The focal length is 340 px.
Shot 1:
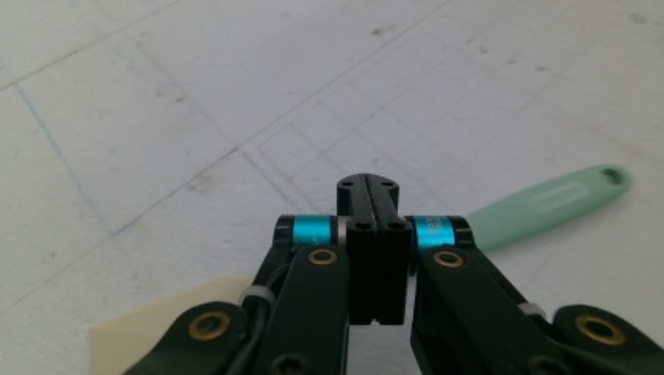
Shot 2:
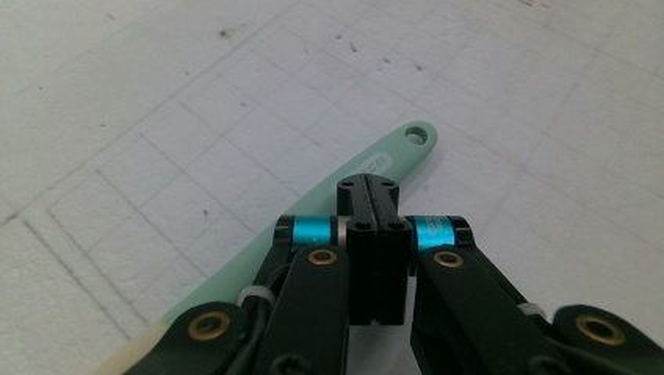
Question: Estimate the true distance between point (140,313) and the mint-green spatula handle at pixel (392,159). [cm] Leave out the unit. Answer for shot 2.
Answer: 8.8

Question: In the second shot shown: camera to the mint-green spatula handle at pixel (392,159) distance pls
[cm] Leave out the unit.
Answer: 10.4

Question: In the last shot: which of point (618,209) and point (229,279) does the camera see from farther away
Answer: point (618,209)

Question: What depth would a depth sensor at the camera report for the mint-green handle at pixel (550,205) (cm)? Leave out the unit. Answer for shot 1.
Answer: 13.4

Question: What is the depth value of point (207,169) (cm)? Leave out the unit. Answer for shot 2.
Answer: 12.3

